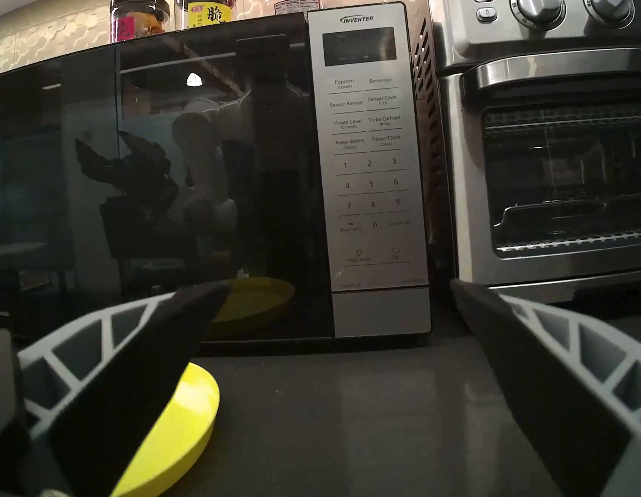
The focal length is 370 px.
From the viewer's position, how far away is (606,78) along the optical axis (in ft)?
0.774

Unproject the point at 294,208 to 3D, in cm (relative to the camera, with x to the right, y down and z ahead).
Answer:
(-2.3, -3.4, 31.5)

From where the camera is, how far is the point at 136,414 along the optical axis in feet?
0.266

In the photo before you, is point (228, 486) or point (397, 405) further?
point (397, 405)

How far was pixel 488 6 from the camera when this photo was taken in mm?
268

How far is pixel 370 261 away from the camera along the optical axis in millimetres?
316

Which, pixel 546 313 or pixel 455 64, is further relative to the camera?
pixel 455 64

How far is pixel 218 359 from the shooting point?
0.350 m

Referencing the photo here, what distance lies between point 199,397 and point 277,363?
8.4 centimetres

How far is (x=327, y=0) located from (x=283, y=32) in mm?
379

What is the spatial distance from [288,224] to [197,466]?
0.187 m

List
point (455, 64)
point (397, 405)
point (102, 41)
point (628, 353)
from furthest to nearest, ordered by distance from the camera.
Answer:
point (102, 41)
point (455, 64)
point (397, 405)
point (628, 353)

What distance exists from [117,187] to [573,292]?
0.419 meters

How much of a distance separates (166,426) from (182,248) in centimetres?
15.0

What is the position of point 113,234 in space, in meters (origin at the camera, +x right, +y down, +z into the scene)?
(-0.195, -0.010, 0.338)

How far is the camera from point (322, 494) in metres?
0.182

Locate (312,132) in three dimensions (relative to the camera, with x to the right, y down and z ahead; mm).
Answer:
(-7, -97, 302)

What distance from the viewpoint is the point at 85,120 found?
0.319 metres

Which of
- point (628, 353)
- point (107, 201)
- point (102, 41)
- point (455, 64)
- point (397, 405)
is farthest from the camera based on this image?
point (102, 41)

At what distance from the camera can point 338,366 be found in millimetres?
315

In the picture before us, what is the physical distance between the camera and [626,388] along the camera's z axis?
61 mm

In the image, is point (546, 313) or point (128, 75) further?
point (128, 75)

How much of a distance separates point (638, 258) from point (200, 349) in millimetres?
406
